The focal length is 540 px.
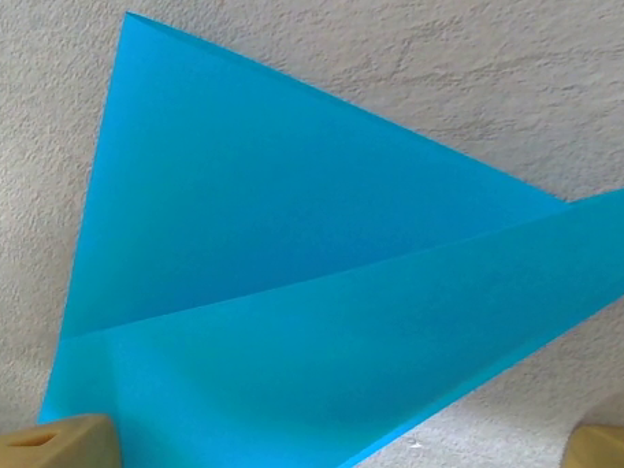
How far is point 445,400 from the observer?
0.09 m

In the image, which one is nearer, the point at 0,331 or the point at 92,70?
the point at 92,70

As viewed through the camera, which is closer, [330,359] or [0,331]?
[330,359]

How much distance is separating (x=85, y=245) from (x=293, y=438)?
1.91 inches

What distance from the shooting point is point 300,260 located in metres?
0.08

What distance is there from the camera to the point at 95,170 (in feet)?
0.29

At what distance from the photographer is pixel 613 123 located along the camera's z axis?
69 millimetres

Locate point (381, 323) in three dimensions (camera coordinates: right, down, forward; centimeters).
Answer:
(1.1, 1.4, 8.4)

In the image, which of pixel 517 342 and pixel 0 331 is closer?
pixel 517 342

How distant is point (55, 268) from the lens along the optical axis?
0.10 m

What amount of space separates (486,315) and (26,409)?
97 mm

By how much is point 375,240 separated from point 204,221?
2.7cm

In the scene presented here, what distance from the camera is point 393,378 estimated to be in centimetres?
8.6

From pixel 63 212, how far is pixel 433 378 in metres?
0.07

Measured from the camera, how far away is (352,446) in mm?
91

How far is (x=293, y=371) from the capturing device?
0.292 ft

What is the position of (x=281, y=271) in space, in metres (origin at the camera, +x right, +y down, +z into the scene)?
(-0.005, 0.006, 0.086)

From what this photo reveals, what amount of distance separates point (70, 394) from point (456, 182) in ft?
0.26

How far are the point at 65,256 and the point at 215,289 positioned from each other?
0.03 meters

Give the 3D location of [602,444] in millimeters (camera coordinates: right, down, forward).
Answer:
(45, 33, 80)

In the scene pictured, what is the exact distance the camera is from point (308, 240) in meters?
0.08
